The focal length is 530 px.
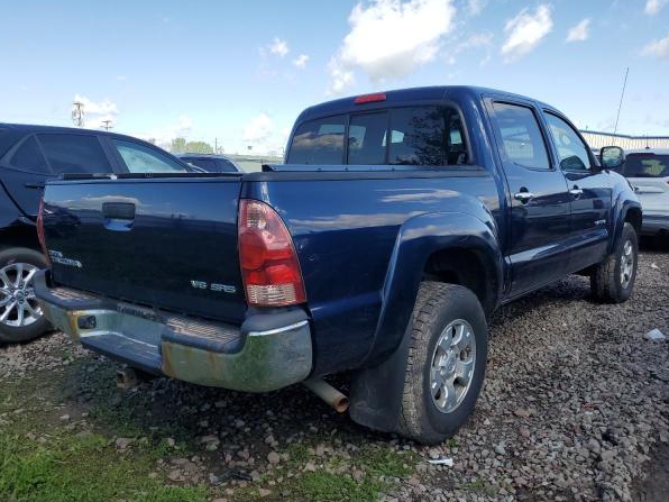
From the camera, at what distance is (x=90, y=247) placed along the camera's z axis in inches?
106

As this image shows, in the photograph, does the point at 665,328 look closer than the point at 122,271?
No

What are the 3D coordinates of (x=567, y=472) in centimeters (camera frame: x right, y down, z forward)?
(113, 107, 259)

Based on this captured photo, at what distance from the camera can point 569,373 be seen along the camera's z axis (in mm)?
3778

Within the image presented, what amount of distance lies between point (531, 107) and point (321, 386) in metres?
2.82

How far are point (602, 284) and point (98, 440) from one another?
188 inches

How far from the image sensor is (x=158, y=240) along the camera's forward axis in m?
2.32

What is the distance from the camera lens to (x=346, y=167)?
8.71 ft

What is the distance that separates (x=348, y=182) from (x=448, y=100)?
1473 mm

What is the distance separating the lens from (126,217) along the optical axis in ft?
8.04

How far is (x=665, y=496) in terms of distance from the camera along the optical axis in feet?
7.91

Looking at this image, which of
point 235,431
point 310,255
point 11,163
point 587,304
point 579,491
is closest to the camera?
point 310,255

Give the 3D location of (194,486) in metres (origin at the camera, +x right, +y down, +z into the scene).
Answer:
(-0.65, 1.10, 2.50)

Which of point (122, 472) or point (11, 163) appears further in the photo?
point (11, 163)

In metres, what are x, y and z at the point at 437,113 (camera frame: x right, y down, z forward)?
(0.67, -0.89, 3.48)

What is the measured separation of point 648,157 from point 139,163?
819 centimetres

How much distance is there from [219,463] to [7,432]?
126 centimetres

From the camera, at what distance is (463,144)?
338cm

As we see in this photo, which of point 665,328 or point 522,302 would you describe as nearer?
point 665,328

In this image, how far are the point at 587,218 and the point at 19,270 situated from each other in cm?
469

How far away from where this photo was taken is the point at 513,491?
2465mm

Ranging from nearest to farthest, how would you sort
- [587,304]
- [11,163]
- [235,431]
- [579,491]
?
1. [579,491]
2. [235,431]
3. [11,163]
4. [587,304]

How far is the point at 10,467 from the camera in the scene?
2.57 m
